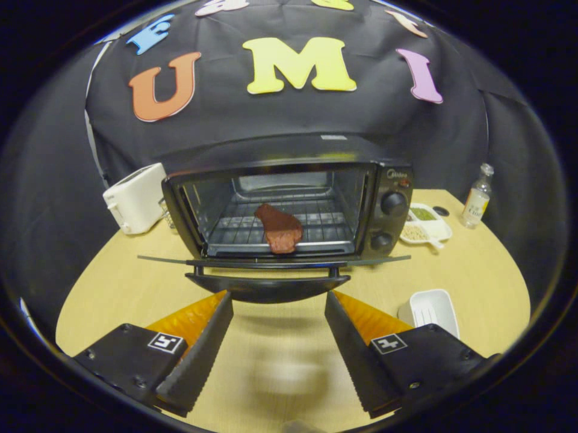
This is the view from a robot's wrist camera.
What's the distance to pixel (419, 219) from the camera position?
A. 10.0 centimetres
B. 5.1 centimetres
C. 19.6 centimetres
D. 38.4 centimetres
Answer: D
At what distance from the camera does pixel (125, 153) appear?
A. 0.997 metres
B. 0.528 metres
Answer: B
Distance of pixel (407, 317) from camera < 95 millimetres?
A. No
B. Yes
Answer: A
